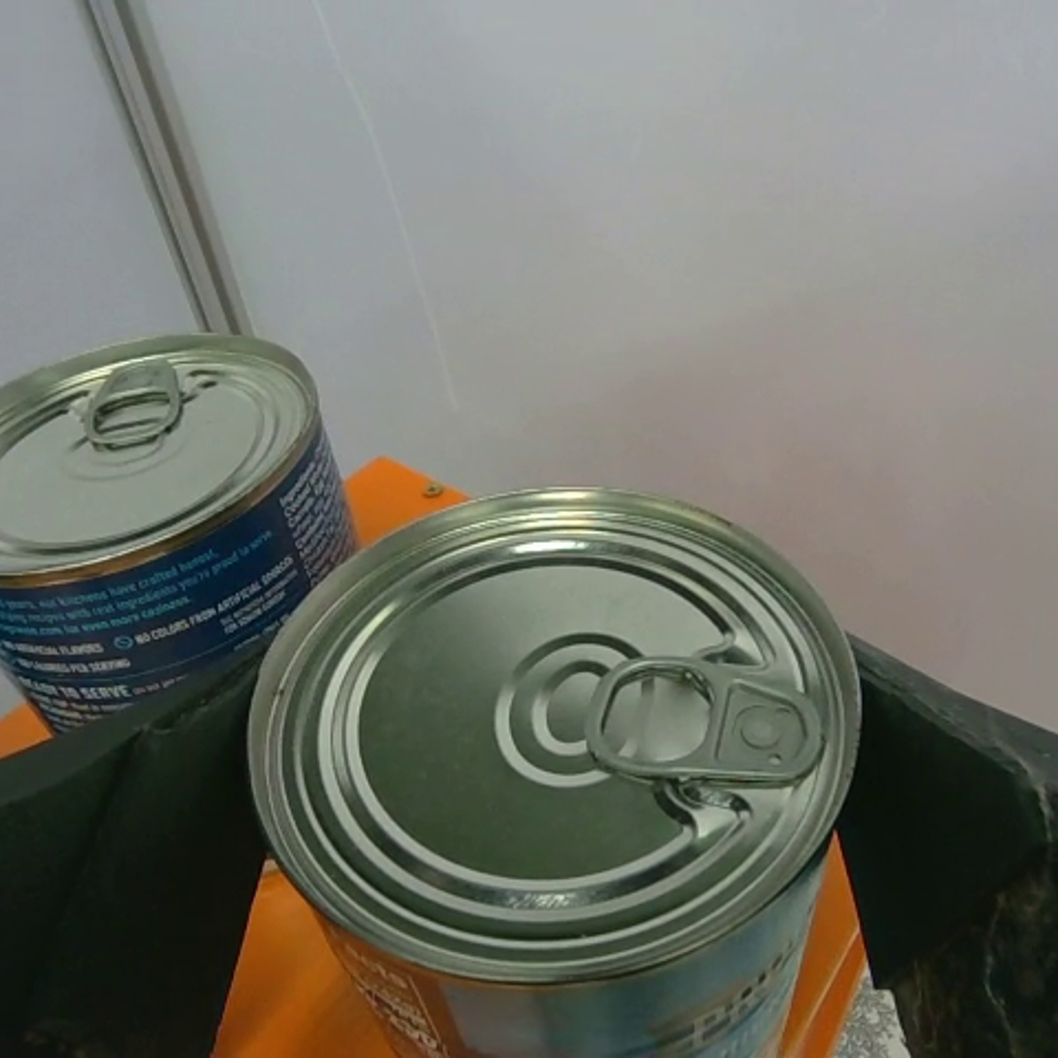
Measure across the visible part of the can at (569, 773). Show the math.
Real size ~ 7.2 cm
Edge pixels: (252, 773), (849, 773)
Apparent size = 849 - 252 = 597 px
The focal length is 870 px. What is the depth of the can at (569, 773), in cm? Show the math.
Depth = focal length * real size / apparent size = 870 * 7.2 / 597 = 10.5 cm
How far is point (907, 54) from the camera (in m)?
0.308
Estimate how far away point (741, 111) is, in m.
0.354
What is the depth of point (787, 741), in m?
0.105
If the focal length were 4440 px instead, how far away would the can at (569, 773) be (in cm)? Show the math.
Depth = focal length * real size / apparent size = 4440 * 7.2 / 597 = 53.5 cm
